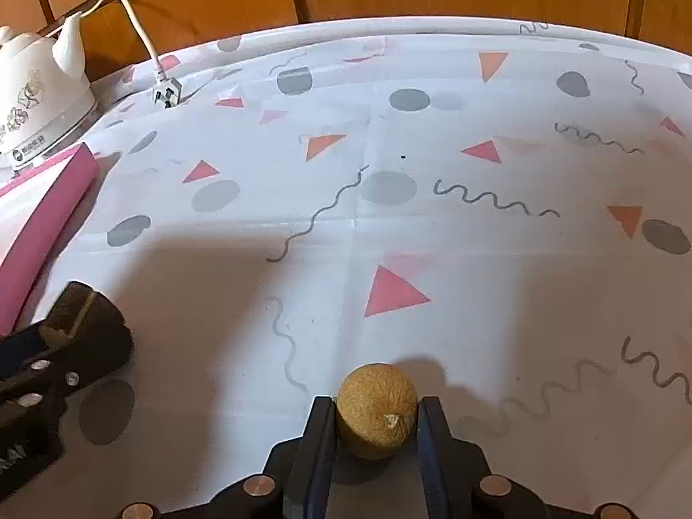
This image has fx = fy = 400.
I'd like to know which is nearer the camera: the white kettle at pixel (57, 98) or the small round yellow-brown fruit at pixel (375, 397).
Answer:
I'd say the small round yellow-brown fruit.
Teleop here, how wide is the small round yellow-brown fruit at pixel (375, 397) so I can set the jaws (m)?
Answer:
About 0.023 m, judging by the image.
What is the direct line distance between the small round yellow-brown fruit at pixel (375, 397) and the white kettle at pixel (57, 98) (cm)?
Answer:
My estimate is 50.5 cm.
